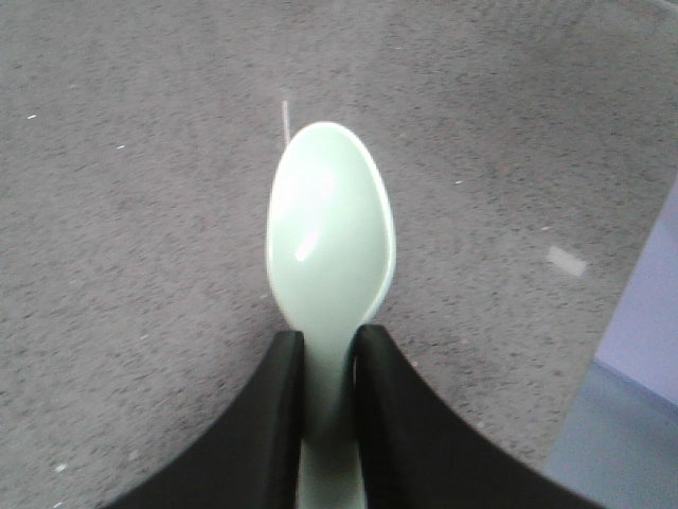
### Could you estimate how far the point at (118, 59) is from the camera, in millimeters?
483mm

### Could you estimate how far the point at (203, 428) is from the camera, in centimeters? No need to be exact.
31cm

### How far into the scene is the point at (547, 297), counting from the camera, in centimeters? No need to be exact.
37cm

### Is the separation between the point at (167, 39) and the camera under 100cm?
Yep

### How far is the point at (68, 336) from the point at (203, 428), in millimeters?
109mm

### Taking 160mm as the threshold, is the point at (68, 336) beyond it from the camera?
Yep

